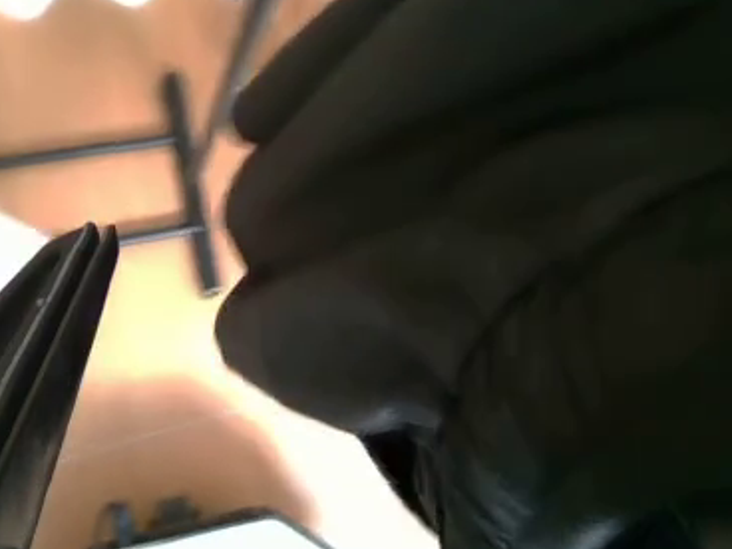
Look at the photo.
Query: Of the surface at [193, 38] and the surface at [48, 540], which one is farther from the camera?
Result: The surface at [193, 38].
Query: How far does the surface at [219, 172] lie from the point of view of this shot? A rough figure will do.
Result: 118 centimetres.
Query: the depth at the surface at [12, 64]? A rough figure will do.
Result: 108 centimetres.
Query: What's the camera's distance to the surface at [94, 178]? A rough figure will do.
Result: 110 centimetres.
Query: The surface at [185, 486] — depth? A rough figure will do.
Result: 108 centimetres.
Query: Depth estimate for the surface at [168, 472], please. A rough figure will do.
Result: 108 centimetres.
